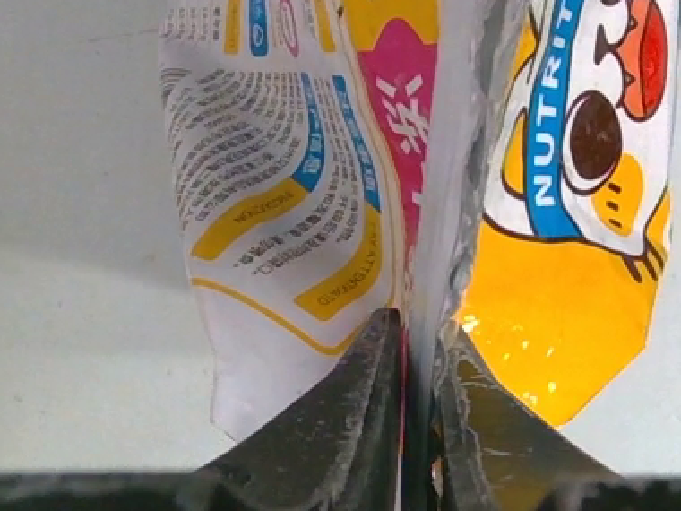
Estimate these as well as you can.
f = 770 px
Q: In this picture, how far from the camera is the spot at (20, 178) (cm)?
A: 40.6 cm
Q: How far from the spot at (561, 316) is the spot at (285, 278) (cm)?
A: 6.8 cm
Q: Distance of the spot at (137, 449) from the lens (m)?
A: 0.415 m
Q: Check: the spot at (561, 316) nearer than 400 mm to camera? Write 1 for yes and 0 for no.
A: 1
